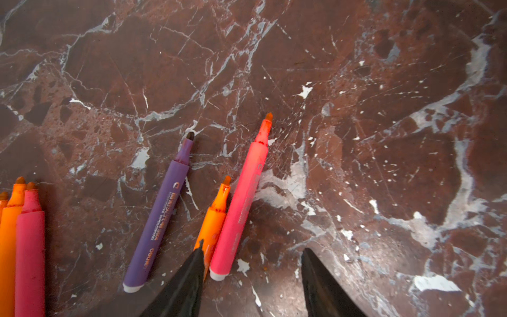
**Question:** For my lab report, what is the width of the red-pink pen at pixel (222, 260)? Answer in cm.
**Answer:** 1.4 centimeters

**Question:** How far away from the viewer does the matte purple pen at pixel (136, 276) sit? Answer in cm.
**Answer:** 13.4 centimeters

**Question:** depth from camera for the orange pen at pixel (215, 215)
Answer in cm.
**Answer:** 13.4 centimeters

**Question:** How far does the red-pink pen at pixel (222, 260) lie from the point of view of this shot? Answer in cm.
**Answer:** 12.7 centimeters

